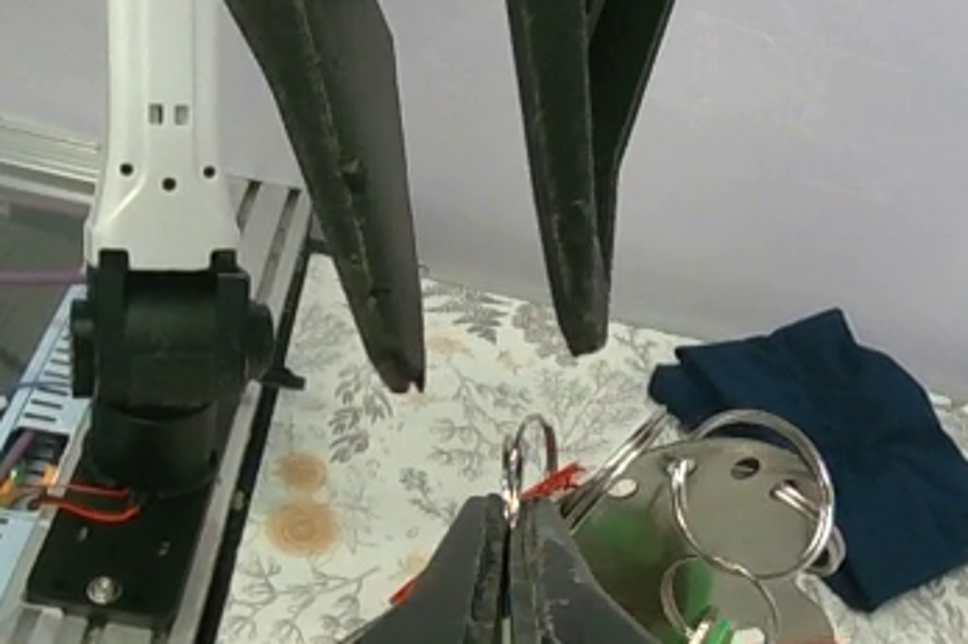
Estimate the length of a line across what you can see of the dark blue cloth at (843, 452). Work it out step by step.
True span ≈ 21.0 cm
Edges: (738, 340), (952, 567)
Apparent span = √((952 − 738)² + (567 − 340)²) = 312 px
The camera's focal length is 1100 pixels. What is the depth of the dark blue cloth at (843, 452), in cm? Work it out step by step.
Depth = focal length × true span / apparent span = 1100 × 21.0 / 312 = 74.0 cm
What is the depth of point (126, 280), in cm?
47.6
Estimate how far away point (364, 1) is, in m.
0.163
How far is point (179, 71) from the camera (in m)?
0.460
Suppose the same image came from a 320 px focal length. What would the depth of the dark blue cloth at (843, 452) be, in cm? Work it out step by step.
Depth = focal length × true span / apparent span = 320 × 21.0 / 312 = 21.5 cm
